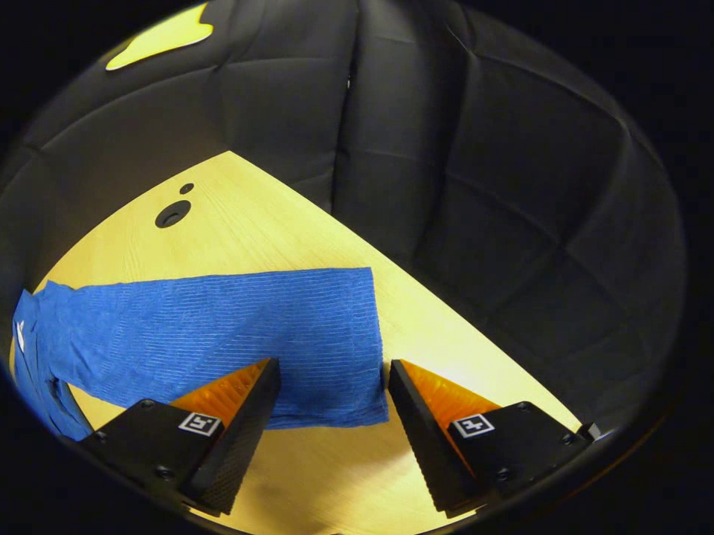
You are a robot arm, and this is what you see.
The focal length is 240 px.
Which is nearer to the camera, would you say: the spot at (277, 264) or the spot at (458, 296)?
spot at (277, 264)
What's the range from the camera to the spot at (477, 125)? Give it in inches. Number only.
13.1
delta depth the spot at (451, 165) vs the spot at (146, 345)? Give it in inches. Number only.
12.0
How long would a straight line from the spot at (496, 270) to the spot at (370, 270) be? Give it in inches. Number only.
18.5
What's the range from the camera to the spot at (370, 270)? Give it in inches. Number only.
7.2
